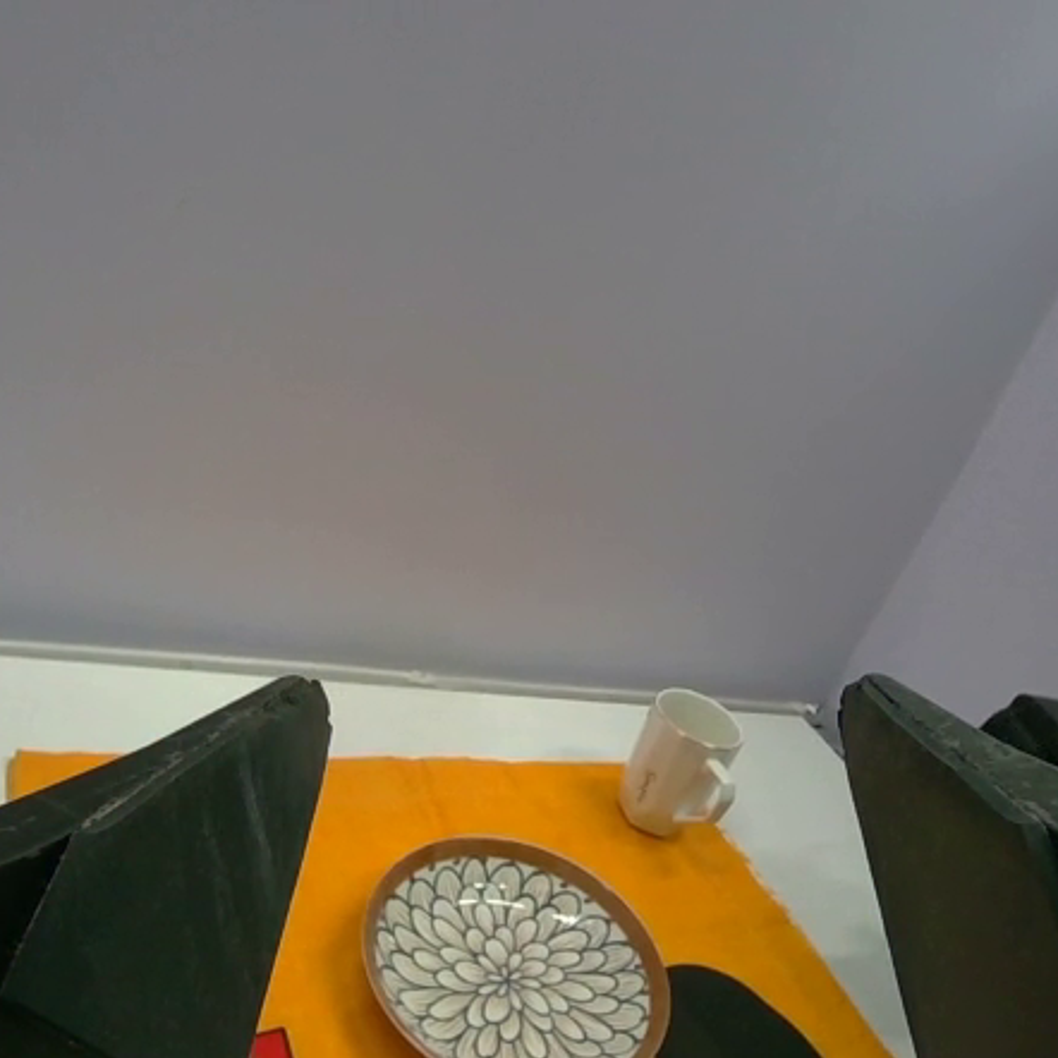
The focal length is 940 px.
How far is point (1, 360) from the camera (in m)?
0.629
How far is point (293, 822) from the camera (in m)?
0.135
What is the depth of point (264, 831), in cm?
12.5
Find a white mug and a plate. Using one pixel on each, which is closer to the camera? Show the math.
White mug: at (676, 779), depth ≈ 78.3 cm
Plate: at (515, 970), depth ≈ 61.5 cm
Comparison: 61.5 < 78.3
Closer: plate
